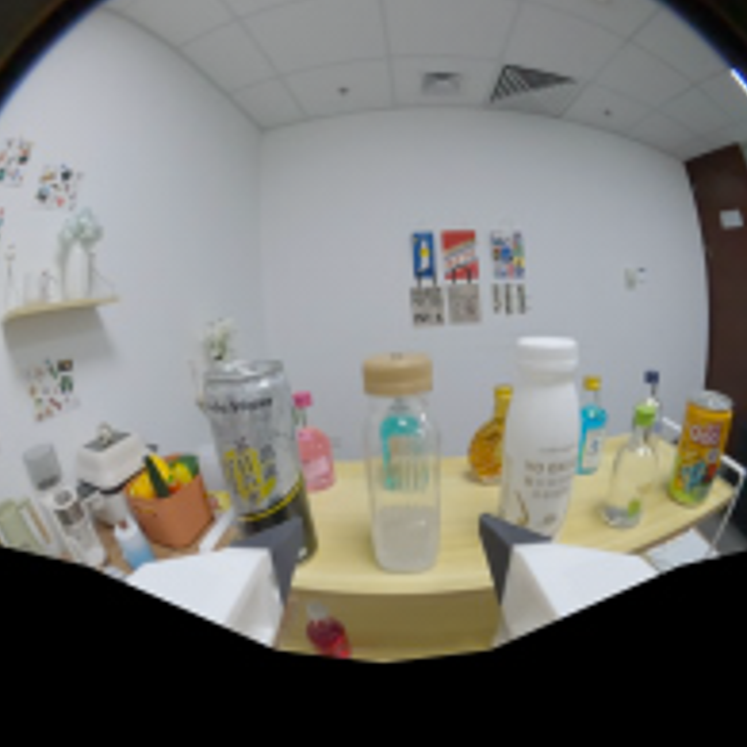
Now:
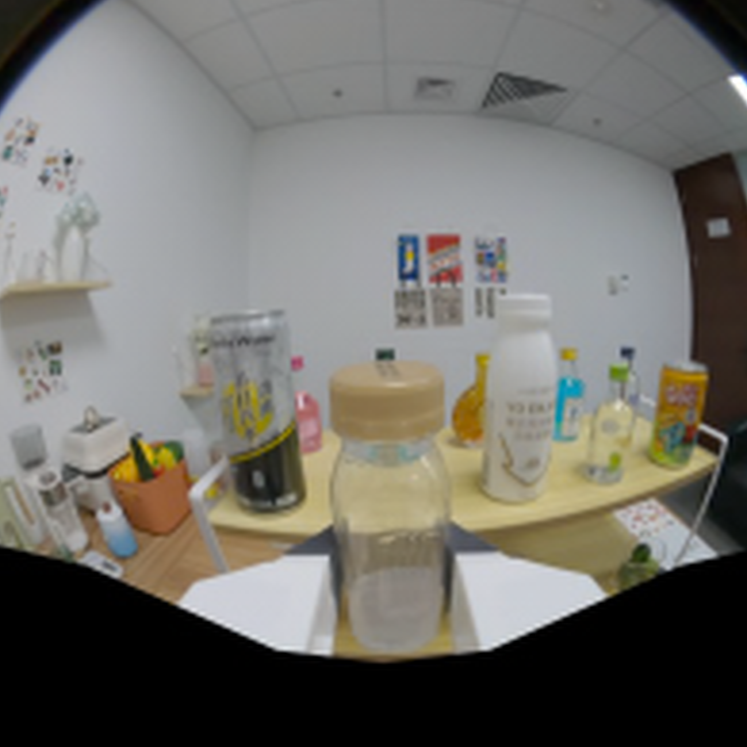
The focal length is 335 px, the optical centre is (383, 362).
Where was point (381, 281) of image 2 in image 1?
[396, 280]
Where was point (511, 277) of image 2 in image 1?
[528, 273]
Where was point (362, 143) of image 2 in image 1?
[371, 140]
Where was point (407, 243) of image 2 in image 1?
[422, 240]
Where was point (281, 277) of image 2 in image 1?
[295, 279]
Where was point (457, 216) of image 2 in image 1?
[471, 210]
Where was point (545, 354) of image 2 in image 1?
[568, 408]
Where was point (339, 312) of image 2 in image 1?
[354, 312]
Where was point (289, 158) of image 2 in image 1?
[297, 158]
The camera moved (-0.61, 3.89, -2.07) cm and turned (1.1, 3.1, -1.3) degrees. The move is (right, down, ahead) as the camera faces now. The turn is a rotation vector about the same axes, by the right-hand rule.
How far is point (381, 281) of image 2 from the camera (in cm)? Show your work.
Same point in image 1: (396, 280)
Lens distortion: small
Without the rotation = (396, 280) rotated by (-1.1, -3.1, 1.3) degrees = (380, 287)
Disparity in y = 287 - 281 = 6 px, too small to triangulate
Depth ≈ 198.1 cm
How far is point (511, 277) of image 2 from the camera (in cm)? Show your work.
Same point in image 1: (528, 273)
Lens distortion: too large to triangulate
Depth ≈ 195.0 cm
